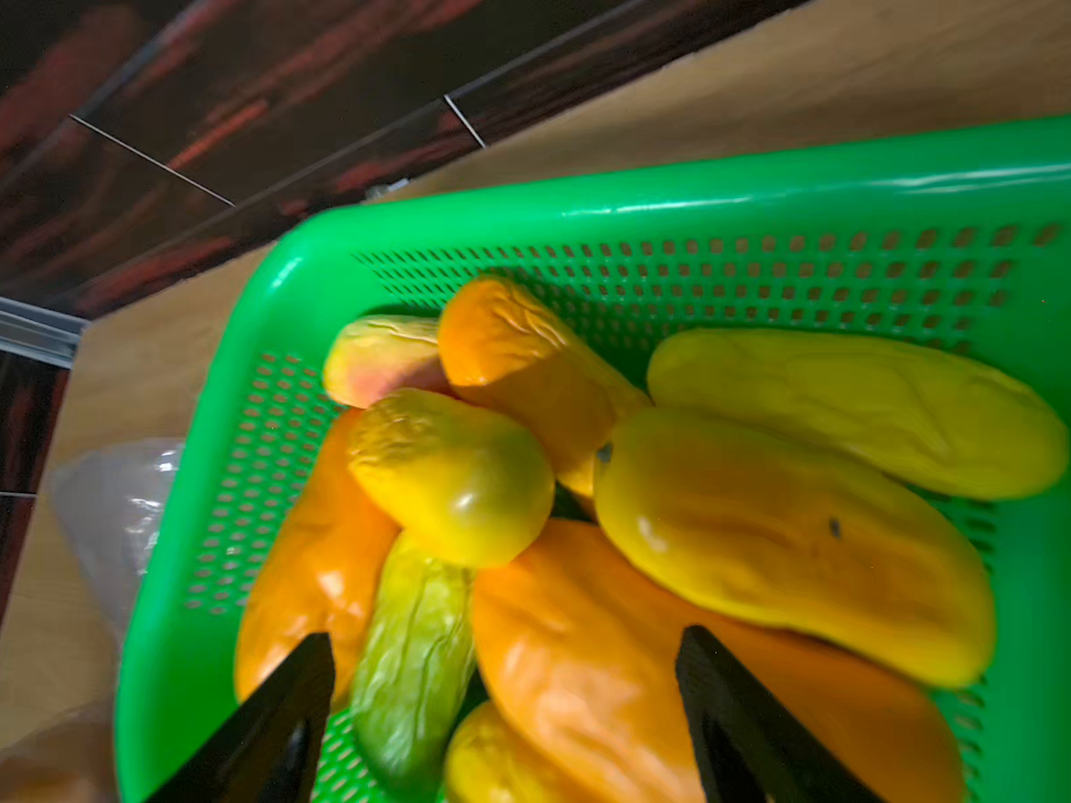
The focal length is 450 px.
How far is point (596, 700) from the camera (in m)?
0.131
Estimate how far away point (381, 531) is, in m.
0.216
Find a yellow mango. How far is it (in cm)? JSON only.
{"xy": [448, 464], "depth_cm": 14.6}
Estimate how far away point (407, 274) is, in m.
0.225
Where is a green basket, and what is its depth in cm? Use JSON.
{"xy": [952, 241], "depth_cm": 12.2}
